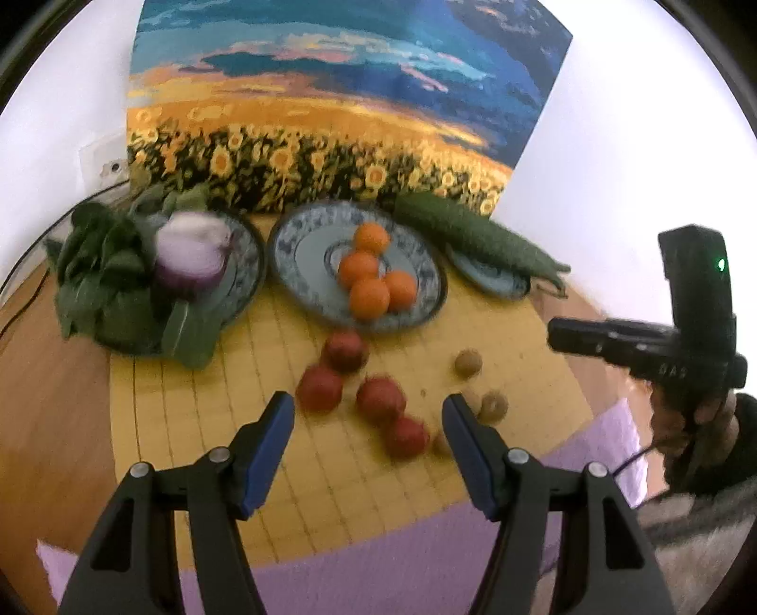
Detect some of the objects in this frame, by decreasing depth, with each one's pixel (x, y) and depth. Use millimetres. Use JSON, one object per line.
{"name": "blue patterned plate", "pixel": [507, 284], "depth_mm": 351}
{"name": "long green cucumber", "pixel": [468, 232], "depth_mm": 308}
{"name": "blue patterned plate", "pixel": [306, 247], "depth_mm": 269}
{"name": "orange fruit", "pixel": [372, 237], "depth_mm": 262}
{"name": "orange fruit", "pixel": [402, 286], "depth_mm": 235}
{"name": "small brown round fruit", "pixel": [468, 363], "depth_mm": 235}
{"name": "orange fruit", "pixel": [356, 266], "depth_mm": 230}
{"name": "blue patterned plate", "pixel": [244, 273], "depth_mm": 223}
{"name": "orange fruit", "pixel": [369, 298], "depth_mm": 217}
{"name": "small brown round fruit", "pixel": [494, 404], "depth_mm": 211}
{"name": "small brown round fruit", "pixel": [345, 351], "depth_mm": 193}
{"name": "small brown round fruit", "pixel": [379, 399], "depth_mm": 181}
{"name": "small brown round fruit", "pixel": [319, 390], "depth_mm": 173}
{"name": "small brown round fruit", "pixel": [406, 437], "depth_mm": 170}
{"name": "yellow placemat", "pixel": [335, 485], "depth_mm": 163}
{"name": "green leafy vegetable", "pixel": [190, 335], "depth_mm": 153}

